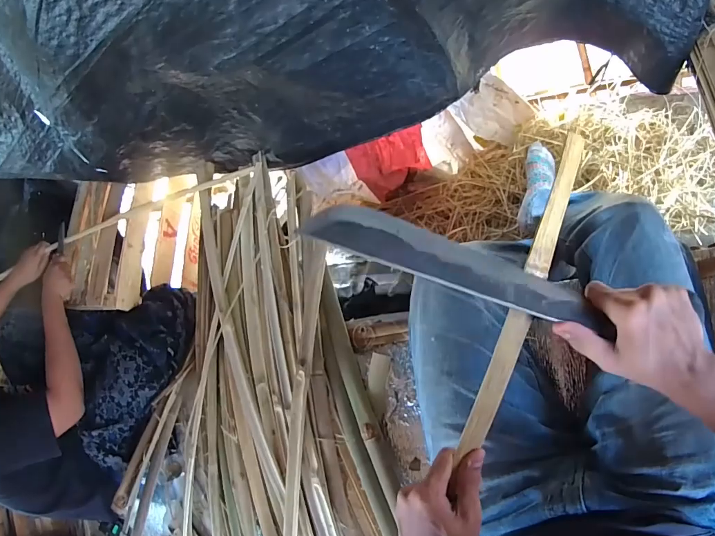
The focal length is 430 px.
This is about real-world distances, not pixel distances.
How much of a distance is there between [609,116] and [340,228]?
3.134 ft

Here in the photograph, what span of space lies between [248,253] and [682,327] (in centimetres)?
76.0

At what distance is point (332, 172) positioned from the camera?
1.044m

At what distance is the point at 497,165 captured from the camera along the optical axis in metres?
1.065

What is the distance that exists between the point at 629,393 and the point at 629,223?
0.220 meters

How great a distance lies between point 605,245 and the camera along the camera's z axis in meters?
0.492

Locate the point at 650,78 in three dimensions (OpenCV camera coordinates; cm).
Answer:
(48.1, -32.5, 53.8)

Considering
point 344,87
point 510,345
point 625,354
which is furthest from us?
point 344,87

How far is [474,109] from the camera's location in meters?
0.983

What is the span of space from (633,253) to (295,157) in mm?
736

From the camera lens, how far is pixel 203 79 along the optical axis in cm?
64.7

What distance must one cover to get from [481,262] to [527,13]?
20.64 inches

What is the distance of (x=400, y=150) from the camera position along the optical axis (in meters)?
0.961

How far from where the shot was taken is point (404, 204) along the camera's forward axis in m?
1.234

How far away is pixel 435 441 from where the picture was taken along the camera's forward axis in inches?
19.31

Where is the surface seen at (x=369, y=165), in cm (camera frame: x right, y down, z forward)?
(2.7, -26.0, 106.2)

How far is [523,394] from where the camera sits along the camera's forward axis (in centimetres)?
48.4

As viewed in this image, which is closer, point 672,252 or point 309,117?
point 672,252

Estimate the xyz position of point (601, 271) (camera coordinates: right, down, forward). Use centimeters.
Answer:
(31.6, 0.7, 49.0)

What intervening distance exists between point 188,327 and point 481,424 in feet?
2.522

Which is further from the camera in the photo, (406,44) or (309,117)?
(309,117)

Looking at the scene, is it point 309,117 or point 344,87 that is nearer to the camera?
point 344,87

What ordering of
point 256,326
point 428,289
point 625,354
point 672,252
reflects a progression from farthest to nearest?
point 256,326
point 428,289
point 672,252
point 625,354
